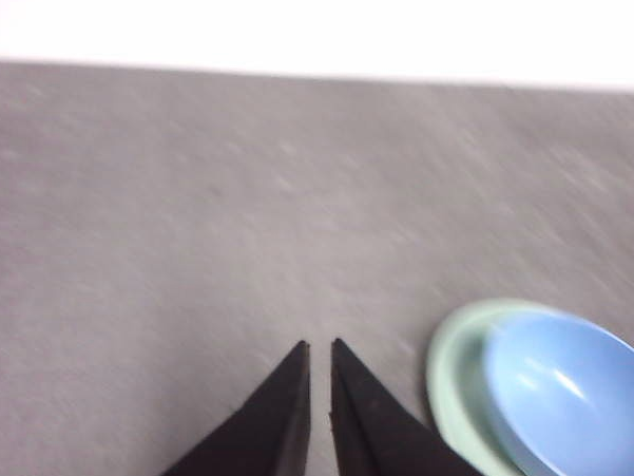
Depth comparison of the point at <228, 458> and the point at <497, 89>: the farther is the point at <497, 89>.
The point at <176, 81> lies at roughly 66.8 cm from the camera.
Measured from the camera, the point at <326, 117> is 66.2 cm away.
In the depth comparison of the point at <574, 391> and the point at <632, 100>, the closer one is the point at <574, 391>.
